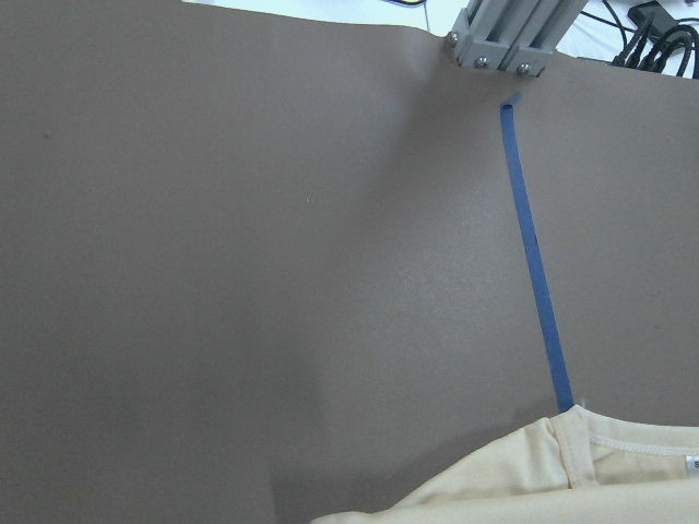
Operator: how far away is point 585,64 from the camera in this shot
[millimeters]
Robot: Roughly 392 millimeters.
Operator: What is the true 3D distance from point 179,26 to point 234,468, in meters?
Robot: Approximately 0.268 meters.
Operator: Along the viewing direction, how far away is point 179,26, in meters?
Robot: Looks like 0.323 meters.
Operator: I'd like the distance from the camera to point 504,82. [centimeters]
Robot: Its depth is about 36.4 centimeters.
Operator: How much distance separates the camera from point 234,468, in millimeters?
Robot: I'd say 225 millimeters.
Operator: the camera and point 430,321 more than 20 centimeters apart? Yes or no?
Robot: Yes
